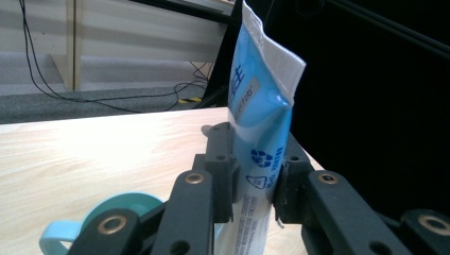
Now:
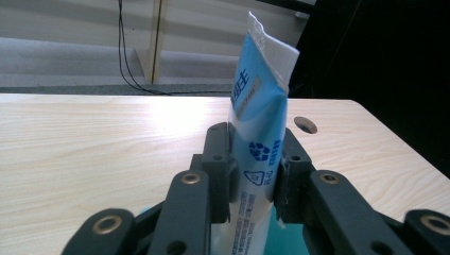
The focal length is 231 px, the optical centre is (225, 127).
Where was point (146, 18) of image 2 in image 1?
[60, 22]
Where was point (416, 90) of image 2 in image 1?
[314, 89]
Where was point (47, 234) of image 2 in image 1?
out of view
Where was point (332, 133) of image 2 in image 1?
hidden
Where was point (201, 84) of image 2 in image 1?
[129, 88]
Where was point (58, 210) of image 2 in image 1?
out of view
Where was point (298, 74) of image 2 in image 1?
[223, 77]
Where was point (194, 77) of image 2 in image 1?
[122, 81]
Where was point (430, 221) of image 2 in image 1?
on the gripper
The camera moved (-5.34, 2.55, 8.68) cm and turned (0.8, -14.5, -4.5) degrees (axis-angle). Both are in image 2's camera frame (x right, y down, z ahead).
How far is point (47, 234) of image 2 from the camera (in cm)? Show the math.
Same point in image 1: out of view, so can't triangulate
Depth ≈ 19.5 cm
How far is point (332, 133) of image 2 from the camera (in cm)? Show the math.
Same point in image 1: hidden, so can't triangulate
Depth ≈ 45.8 cm
